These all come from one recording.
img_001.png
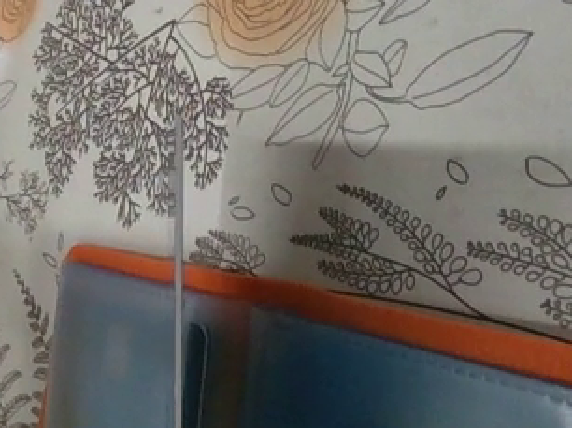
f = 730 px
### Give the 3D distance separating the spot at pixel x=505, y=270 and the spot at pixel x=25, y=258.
Just about 13.5 centimeters.

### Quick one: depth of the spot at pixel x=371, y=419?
The spot at pixel x=371, y=419 sits about 11.3 centimeters away.

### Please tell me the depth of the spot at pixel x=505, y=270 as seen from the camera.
Approximately 11.0 centimeters.

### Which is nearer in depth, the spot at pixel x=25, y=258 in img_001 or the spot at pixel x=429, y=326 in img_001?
The spot at pixel x=429, y=326 in img_001 is closer.

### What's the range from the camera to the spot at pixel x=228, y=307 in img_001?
13.6 centimeters, roughly.

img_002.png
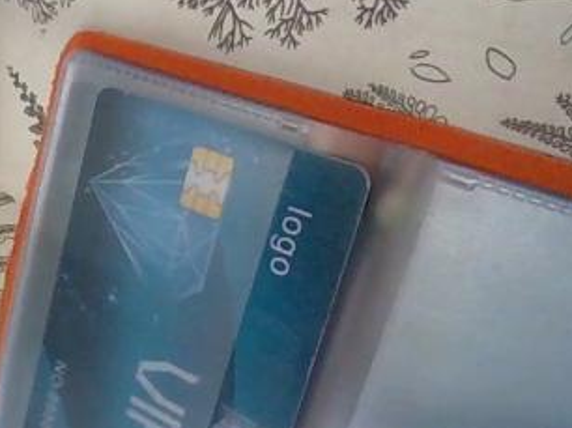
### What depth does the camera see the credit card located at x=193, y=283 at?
Depth: 12.3 centimeters.

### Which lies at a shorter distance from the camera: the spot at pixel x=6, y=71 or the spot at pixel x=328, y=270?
Should be the spot at pixel x=328, y=270.

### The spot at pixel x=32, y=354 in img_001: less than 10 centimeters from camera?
No

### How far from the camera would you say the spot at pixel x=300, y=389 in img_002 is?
Depth: 12.3 centimeters.

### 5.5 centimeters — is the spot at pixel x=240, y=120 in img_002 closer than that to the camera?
No

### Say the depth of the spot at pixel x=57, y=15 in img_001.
Roughly 19.6 centimeters from the viewpoint.

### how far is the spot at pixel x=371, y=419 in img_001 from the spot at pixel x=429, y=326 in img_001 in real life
Estimated: 1.7 centimeters.

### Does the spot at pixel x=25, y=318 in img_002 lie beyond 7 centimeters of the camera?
Yes

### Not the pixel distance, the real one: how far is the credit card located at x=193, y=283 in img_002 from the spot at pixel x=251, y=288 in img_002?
I get 1.1 centimeters.

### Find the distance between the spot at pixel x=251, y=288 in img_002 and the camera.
The camera is 11.9 centimeters from the spot at pixel x=251, y=288 in img_002.

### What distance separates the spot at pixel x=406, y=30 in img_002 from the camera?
12.2 centimeters.

